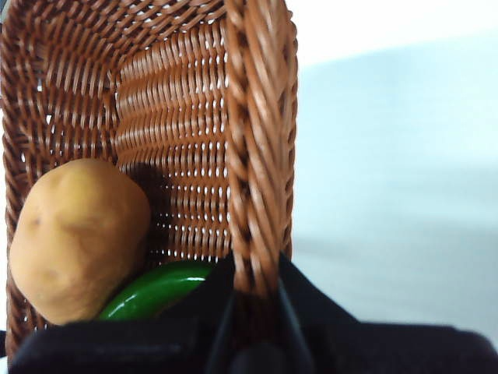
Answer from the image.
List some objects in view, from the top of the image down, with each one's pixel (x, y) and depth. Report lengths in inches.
1. potato: [82, 230]; 6.4 in
2. green pepper: [148, 295]; 6.4 in

